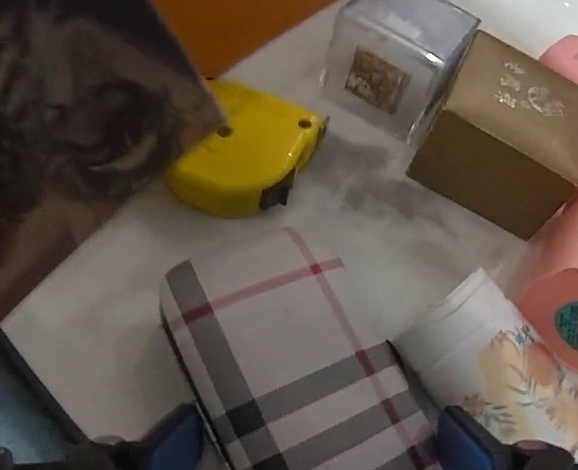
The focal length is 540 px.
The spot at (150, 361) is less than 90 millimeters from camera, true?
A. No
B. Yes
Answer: A
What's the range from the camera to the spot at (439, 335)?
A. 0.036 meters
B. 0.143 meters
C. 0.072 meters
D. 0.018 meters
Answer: B
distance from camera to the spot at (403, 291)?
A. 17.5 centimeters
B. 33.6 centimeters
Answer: A
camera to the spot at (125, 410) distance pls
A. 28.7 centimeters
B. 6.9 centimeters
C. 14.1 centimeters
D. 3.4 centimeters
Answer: C
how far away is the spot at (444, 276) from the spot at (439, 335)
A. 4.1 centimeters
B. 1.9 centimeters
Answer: A
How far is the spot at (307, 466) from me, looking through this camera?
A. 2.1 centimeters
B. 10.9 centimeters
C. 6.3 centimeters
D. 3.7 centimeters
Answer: B
